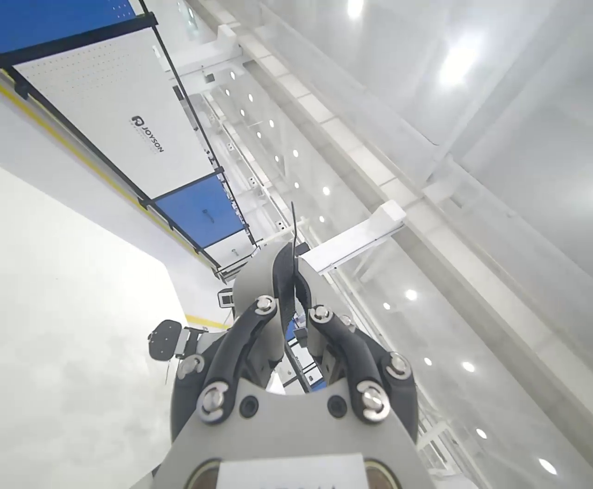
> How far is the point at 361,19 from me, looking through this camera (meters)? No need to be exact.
3.06 m
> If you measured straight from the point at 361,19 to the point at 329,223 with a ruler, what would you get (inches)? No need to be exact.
148 in
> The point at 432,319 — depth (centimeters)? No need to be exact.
397 cm
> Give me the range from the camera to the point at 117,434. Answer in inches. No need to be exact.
13 in
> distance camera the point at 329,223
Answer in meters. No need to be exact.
5.72 m
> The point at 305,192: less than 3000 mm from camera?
no
